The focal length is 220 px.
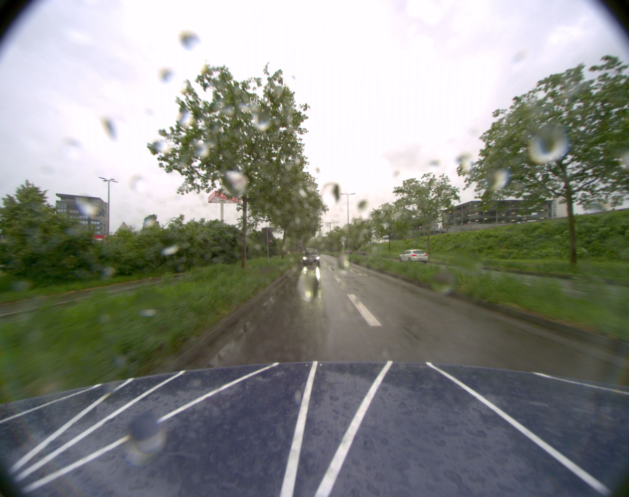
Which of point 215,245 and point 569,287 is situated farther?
point 215,245

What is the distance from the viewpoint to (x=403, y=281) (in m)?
10.7

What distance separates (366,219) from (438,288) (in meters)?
51.5

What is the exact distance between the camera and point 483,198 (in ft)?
53.1

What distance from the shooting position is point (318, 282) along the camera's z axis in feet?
37.4

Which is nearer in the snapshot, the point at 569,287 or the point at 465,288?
the point at 569,287

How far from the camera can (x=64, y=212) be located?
52.9 feet

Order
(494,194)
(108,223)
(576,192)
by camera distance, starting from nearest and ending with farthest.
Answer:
(576,192) → (494,194) → (108,223)

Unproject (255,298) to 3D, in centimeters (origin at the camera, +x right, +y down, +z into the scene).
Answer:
(-198, 156, 727)

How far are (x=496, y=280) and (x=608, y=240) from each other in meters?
27.1

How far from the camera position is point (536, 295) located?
518cm

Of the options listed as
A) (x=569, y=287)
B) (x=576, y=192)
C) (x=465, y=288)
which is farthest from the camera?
(x=576, y=192)

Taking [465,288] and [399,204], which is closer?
[465,288]

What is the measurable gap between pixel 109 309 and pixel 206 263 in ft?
62.1

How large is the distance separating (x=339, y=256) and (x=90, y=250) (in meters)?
32.9

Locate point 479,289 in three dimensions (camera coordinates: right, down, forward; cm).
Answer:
(491, 116, 661)

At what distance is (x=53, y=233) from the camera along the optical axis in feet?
31.0

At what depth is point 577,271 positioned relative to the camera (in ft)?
36.5

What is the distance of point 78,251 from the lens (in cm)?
989

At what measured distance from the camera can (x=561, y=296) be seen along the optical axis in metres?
5.09

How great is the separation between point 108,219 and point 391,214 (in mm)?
46200

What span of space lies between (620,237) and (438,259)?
638 inches

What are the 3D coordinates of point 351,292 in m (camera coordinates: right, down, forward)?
(1.36, 1.58, 8.45)
